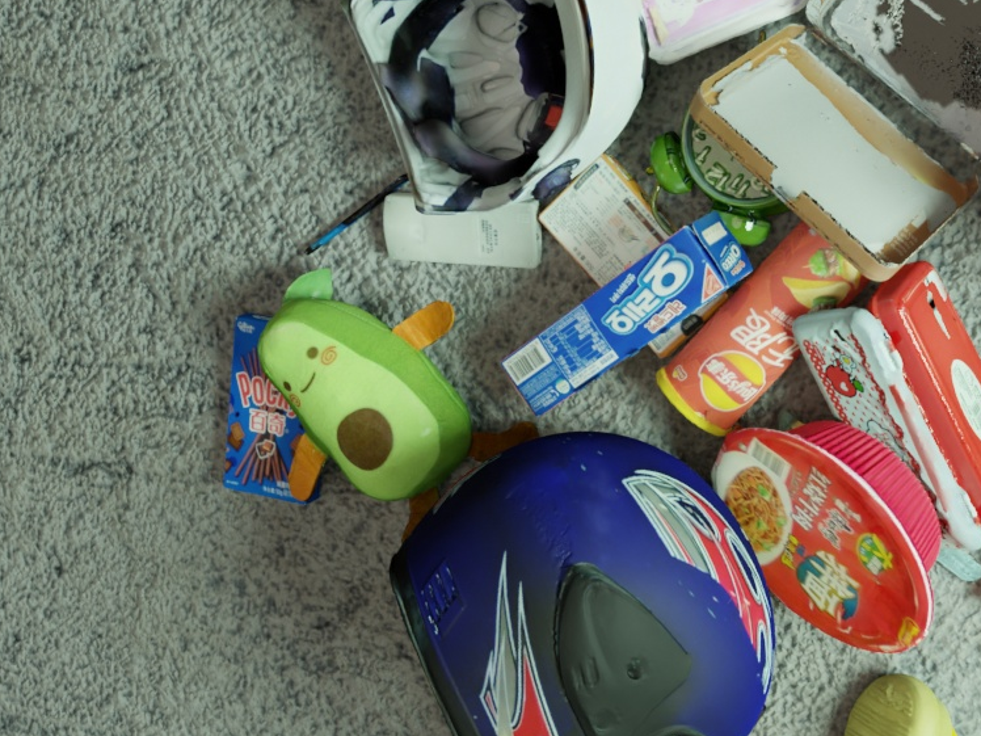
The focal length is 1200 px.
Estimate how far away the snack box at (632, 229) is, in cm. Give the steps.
Edges: (568, 185), (694, 329)
Real size parallel to the image plane ≈ 15.1 cm
Apparent size = √((694 - 568)² + (329 - 185)²) = 191 px
Depth = focal length × real size / apparent size = 1200 × 15.1 / 191 = 94.9 cm
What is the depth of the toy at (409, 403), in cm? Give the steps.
Edges: (288, 288), (437, 501)
Real size parallel to the image plane ≈ 21.3 cm
Apparent size = √((437 - 288)² + (501 - 288)²) = 260 px
Depth = focal length × real size / apparent size = 1200 × 21.3 / 260 = 98.3 cm
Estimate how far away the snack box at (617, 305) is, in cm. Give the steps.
Edges: (516, 389), (734, 236)
Real size parallel to the image plane ≈ 20.1 cm
Apparent size = √((734 - 516)² + (389 - 236)²) = 266 px
Depth = focal length × real size / apparent size = 1200 × 20.1 / 266 = 90.7 cm
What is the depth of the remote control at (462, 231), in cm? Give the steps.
Edges: (382, 225), (542, 235)
Real size parallel to the image plane ≈ 13.1 cm
Apparent size = √((542 - 382)² + (235 - 225)²) = 160 px
Depth = focal length × real size / apparent size = 1200 × 13.1 / 160 = 98.2 cm
